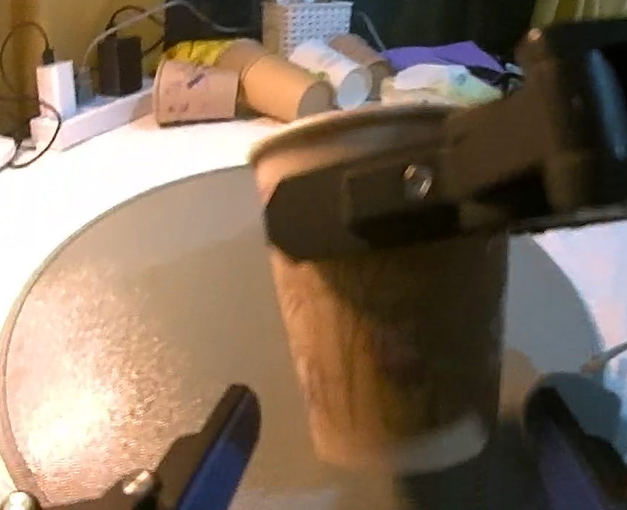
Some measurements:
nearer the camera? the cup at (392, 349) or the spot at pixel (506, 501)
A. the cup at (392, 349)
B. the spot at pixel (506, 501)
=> A
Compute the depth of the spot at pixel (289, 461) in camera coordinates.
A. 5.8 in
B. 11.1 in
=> A
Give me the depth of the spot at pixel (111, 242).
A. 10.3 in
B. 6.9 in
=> A
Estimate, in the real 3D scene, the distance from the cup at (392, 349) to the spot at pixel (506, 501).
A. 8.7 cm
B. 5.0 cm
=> A
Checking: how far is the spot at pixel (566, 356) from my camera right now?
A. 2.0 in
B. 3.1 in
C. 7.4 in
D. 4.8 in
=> C
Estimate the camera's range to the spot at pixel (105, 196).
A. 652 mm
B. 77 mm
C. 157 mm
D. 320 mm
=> D
